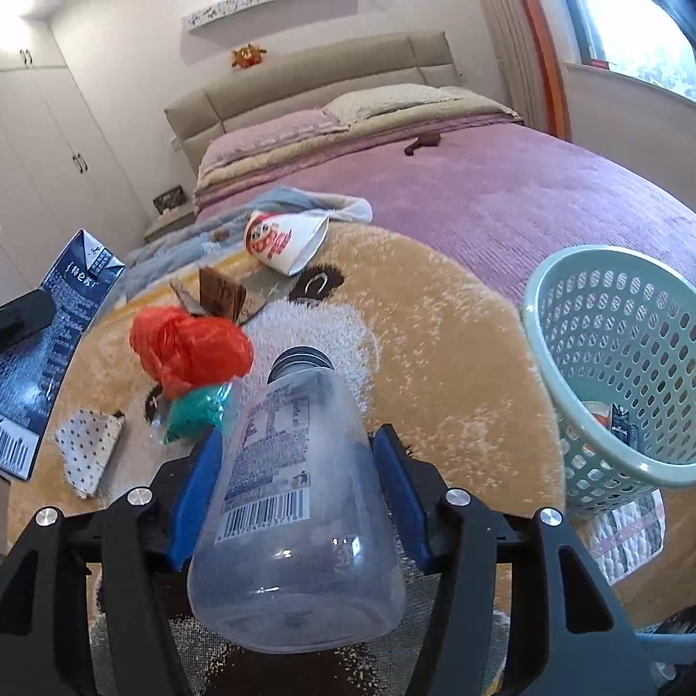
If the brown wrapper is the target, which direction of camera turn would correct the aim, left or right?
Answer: left
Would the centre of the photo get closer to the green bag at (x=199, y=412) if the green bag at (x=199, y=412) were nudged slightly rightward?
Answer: yes
